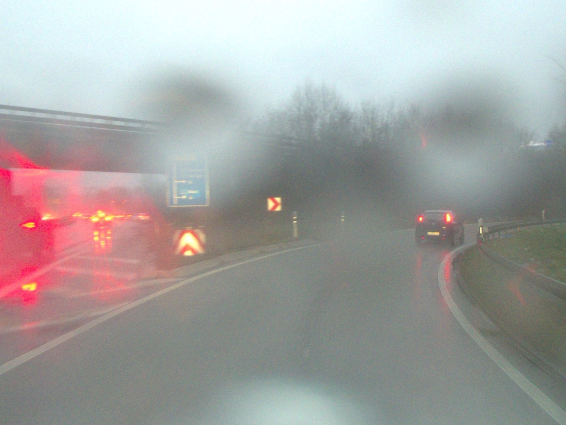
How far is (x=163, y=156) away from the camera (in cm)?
4111

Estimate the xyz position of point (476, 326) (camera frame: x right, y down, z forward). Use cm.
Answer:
(276, 155, 937)

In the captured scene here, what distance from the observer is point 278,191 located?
86.0 feet

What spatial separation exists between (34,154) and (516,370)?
40049 mm

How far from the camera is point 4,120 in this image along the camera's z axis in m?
40.1

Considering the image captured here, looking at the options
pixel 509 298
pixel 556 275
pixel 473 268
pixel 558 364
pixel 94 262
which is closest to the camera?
pixel 558 364

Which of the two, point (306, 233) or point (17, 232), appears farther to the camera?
point (306, 233)

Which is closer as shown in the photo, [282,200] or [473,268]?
[473,268]

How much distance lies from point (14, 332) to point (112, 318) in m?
1.28

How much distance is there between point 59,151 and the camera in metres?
43.6

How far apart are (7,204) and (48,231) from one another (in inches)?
58.3

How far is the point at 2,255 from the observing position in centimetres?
2103

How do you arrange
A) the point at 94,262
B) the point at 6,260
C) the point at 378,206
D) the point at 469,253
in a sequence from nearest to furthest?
1. the point at 94,262
2. the point at 469,253
3. the point at 6,260
4. the point at 378,206

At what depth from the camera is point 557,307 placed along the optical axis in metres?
9.30

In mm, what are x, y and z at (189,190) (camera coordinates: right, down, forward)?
(-5841, -1309, 41429)

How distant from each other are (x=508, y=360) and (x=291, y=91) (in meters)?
19.9

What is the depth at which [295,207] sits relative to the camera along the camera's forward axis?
86.0 ft

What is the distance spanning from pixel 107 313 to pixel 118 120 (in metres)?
32.4

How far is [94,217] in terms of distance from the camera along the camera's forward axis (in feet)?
220

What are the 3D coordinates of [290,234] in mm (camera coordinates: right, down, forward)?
(306, 829, 26185)

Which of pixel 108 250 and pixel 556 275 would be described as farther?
pixel 108 250

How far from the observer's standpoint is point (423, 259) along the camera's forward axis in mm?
27188

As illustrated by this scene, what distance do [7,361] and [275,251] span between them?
1985cm
